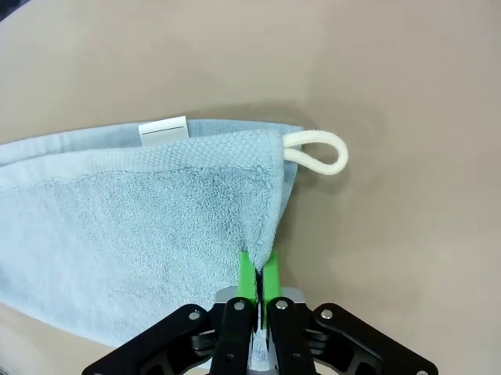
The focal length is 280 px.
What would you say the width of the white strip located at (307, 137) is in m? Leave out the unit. 0.019
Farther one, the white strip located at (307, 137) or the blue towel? blue towel
